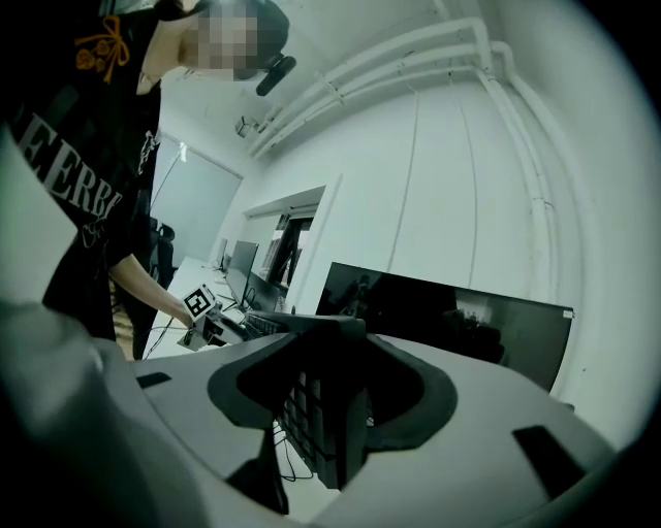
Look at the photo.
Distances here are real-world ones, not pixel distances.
**Now find how far the spot at pixel (289, 136) is from the spot at pixel (388, 152).**
As the crow flies, the spot at pixel (388, 152) to the spot at pixel (289, 136) is 2.32 metres.

**What's the depth of the spot at pixel (388, 152) in this frame?**
The image puts the spot at pixel (388, 152) at a depth of 0.82 metres.

**the spot at pixel (417, 239) further than 1 metre from cam**
No

**Next: depth of the spot at pixel (289, 136) minus depth of the spot at pixel (344, 217).**
The range offset of the spot at pixel (289, 136) beyond the spot at pixel (344, 217) is 1.38 metres.

**Depth comparison between the spot at pixel (203, 179) and the spot at pixel (263, 157): which is farther?**
Of the two, the spot at pixel (203, 179) and the spot at pixel (263, 157), the farther is the spot at pixel (263, 157).

**What's the depth to the spot at pixel (268, 134)?**
The spot at pixel (268, 134) has a depth from the camera of 1.90 metres.

